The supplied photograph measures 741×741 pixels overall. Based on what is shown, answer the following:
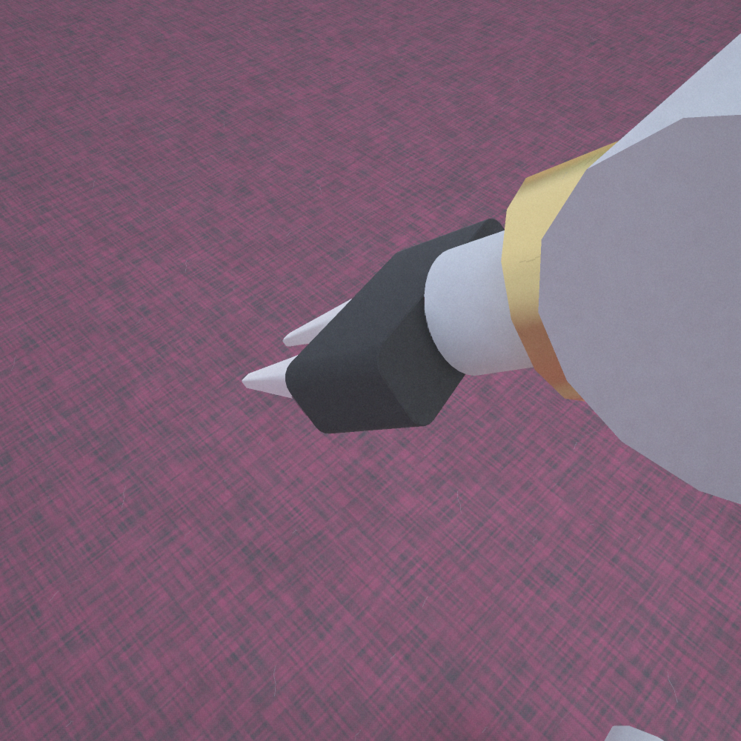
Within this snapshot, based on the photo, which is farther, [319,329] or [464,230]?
[319,329]

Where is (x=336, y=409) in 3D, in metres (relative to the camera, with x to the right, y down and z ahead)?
(-0.013, 0.014, 0.239)

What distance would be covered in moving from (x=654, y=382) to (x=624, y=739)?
1.262 feet

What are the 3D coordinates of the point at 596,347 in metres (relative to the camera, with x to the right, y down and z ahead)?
(0.056, -0.006, 0.160)

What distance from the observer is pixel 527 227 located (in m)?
0.180

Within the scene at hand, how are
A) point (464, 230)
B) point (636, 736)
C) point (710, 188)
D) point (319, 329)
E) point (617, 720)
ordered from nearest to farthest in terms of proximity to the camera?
point (710, 188), point (464, 230), point (319, 329), point (636, 736), point (617, 720)

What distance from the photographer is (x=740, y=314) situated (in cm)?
12.9

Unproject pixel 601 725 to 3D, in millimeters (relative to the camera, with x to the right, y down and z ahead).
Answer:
(201, 308, 563)

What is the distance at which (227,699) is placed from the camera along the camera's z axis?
0.570m

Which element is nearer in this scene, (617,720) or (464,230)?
(464,230)

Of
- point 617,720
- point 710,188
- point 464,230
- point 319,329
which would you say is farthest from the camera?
point 617,720

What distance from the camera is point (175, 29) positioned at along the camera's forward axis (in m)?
1.347

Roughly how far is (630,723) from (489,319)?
0.518m

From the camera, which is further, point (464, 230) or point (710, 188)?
point (464, 230)

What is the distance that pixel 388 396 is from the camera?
0.709 ft

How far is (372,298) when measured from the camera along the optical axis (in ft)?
0.854

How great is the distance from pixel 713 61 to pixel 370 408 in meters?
0.140

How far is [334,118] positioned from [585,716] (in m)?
0.984

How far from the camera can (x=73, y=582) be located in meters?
0.631

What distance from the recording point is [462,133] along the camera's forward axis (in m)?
1.125

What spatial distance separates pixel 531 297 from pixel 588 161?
0.041m

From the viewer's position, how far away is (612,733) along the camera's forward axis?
45.1cm

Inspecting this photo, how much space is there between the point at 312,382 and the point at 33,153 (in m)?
1.055
